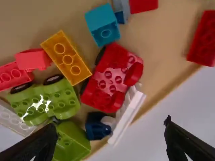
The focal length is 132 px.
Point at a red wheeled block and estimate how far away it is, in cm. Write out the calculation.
Pixel: (109, 80)
Edges: (98, 109), (128, 51)
Apparent size = √((128 − 98)² + (109 − 51)²) = 65 px
Real size ≈ 9.4 cm
Depth = focal length × real size ÷ apparent size = 132 × 9.4 ÷ 65 = 19.1 cm
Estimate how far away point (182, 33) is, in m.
0.182
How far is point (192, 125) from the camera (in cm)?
25.2
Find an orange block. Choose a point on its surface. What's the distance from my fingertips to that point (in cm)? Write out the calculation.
Where the fingertips would meet: at (111, 129), depth ≈ 9.5 cm
Orange block: at (67, 58), depth ≈ 16.6 cm
Forward = object depth − fingertip depth = 16.6 − 9.5 = 7.1 cm
Right of the fingertips ≈ -5.5 cm
Down from the fingertips ≈ -6.3 cm
Total distance = √(forward² + right² + down²) = √(7.1² + (-5.5)² + (-6.3)²) = 11.0 cm
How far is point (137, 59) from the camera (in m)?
0.171
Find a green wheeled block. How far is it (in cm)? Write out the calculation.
Pixel: (44, 101)
Edges: (14, 109), (76, 95)
Apparent size = √((76 − 14)² + (109 − 95)²) = 64 px
Real size ≈ 9.4 cm
Depth = focal length × real size ÷ apparent size = 132 × 9.4 ÷ 64 = 19.4 cm
